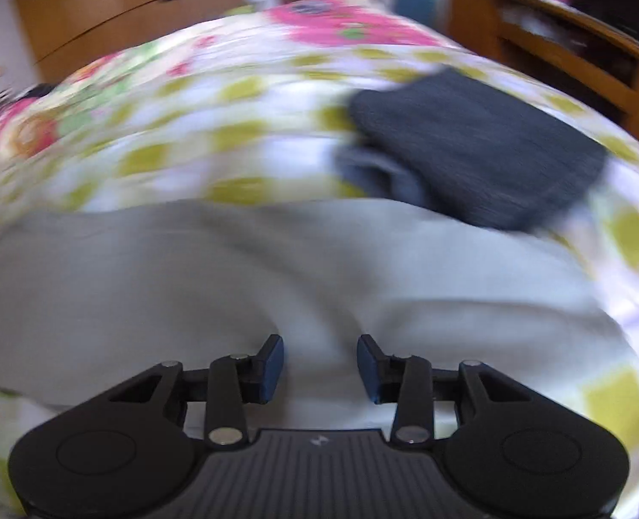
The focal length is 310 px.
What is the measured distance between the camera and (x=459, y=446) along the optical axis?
0.049 m

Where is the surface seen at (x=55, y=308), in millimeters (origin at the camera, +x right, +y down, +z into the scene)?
(-225, 41, 199)

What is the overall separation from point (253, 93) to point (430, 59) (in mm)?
315

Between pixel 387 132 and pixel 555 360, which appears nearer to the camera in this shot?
pixel 555 360

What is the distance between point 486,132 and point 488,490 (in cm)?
27.0

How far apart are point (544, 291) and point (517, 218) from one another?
54 millimetres

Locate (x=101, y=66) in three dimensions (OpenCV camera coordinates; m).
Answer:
(-0.736, -0.661, 0.740)

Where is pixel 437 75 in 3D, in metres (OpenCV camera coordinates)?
(0.136, -0.212, 0.304)

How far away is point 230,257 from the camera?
7.81 inches

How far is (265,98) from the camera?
348 mm

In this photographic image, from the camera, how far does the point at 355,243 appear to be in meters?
0.185

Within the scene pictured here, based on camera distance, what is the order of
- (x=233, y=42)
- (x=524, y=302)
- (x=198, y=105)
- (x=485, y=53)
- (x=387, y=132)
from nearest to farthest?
1. (x=524, y=302)
2. (x=387, y=132)
3. (x=198, y=105)
4. (x=233, y=42)
5. (x=485, y=53)

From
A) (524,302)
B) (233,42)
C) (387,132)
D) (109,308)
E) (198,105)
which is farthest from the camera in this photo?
(233,42)

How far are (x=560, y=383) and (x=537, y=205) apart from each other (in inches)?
4.90

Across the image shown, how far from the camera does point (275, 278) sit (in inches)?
7.31

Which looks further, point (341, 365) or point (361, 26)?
point (361, 26)

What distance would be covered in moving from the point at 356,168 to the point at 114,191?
248 mm

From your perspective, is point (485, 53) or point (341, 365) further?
point (485, 53)

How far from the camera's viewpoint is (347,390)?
5.65 inches

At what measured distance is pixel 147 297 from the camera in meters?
0.188

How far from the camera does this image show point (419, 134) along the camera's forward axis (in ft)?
0.733

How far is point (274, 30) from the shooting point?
1.945 feet

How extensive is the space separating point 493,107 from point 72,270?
0.431 metres
